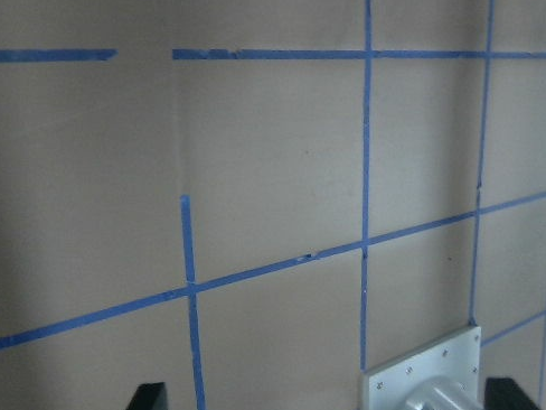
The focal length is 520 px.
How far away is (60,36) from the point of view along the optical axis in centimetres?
43.4

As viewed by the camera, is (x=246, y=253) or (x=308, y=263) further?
(x=308, y=263)

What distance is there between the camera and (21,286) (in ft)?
1.476

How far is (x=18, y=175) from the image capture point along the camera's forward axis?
434 mm

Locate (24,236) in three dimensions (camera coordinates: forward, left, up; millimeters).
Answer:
(444, 211, -27)

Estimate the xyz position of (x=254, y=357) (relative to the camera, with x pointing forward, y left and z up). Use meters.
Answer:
(0.606, 0.021, -0.178)

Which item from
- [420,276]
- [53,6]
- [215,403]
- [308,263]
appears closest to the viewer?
[53,6]

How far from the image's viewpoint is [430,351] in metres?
0.782

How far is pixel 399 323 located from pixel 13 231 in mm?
525

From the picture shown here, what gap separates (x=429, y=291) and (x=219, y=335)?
0.352 meters

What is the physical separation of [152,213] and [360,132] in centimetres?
28.0

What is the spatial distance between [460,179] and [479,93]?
129 mm

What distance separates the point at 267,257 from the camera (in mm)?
592

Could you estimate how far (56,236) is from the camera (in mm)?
459

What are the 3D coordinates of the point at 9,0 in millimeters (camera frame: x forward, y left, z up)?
(410, 206, 160)

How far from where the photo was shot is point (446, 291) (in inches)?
31.30

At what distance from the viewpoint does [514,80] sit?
2.611ft

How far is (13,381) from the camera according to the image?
45.9 centimetres

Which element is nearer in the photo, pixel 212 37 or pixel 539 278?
pixel 212 37

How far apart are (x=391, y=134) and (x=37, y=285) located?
44.6 cm

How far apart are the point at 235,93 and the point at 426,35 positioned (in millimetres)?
297

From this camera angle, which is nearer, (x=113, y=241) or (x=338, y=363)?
(x=113, y=241)

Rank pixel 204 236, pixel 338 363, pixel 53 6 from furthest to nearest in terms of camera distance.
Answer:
pixel 338 363, pixel 204 236, pixel 53 6
